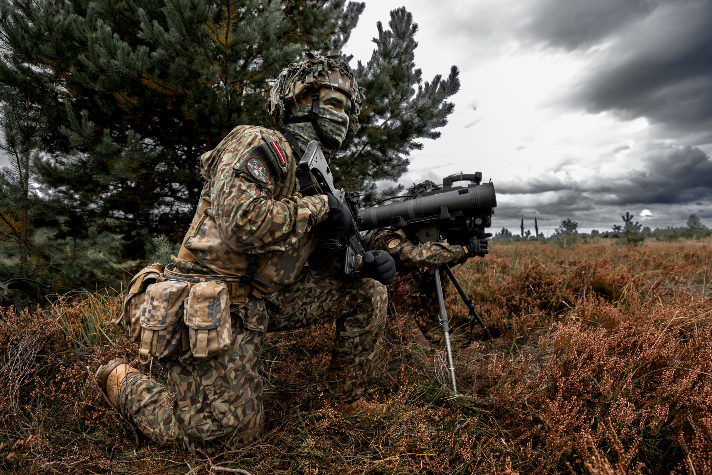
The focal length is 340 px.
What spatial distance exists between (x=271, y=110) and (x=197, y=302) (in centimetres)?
136

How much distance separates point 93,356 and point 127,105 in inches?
113

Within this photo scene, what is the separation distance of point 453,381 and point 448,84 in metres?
4.51

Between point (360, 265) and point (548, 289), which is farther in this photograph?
point (548, 289)

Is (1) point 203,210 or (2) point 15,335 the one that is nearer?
(1) point 203,210

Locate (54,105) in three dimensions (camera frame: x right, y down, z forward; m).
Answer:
(-3.48, -1.53, 3.91)

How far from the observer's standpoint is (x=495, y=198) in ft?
8.33

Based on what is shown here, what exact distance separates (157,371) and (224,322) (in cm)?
140

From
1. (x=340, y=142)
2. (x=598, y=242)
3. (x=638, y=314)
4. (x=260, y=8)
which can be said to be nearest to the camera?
(x=340, y=142)

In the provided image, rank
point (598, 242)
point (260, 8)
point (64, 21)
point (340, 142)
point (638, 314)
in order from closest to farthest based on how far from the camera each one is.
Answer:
point (340, 142) < point (638, 314) < point (64, 21) < point (260, 8) < point (598, 242)

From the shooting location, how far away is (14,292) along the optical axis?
3.66 meters

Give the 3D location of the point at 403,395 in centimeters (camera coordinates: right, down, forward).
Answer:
(31, 103, 221)

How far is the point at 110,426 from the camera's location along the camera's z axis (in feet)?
6.57

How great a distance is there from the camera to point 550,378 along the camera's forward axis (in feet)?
6.84

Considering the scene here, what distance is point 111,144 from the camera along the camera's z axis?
3.69 metres

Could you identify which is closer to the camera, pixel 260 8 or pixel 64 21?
pixel 64 21

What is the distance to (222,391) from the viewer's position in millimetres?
1765

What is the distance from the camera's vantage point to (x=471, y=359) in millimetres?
2816

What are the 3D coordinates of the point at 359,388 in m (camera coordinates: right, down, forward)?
(0.02, 1.00, 2.25)

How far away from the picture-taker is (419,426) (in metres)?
1.81

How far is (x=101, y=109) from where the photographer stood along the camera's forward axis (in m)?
4.01

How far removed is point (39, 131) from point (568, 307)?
6177 millimetres

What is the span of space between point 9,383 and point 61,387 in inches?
10.6
